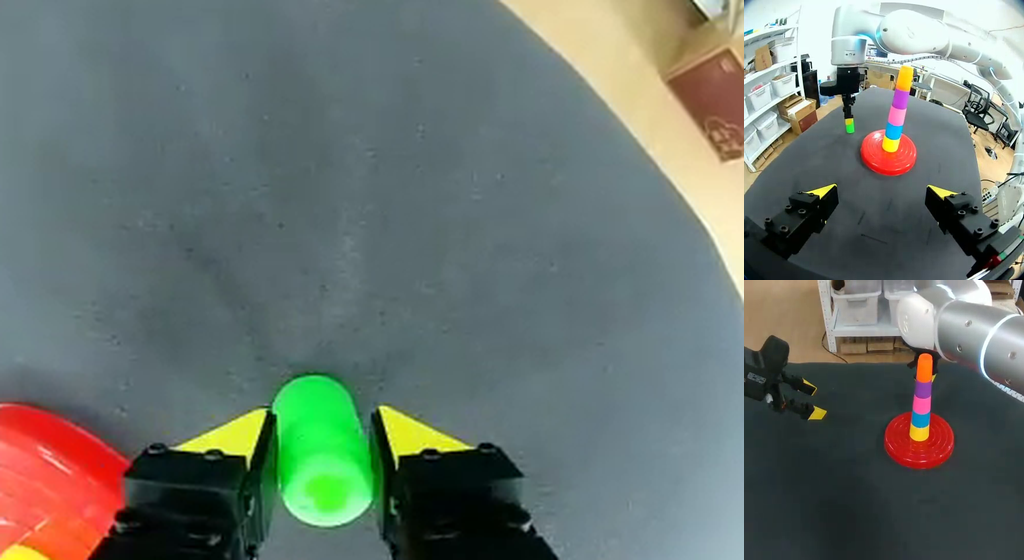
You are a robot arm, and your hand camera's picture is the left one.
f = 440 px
more distant of the surface at (119, 311) / the green cylinder at pixel (324, 475): The surface at (119, 311).
deeper object, the surface at (691, 435) vs the surface at (186, 4): The surface at (691, 435).
real distance the surface at (218, 460) to the green cylinder at pixel (324, 475): 0.026m.
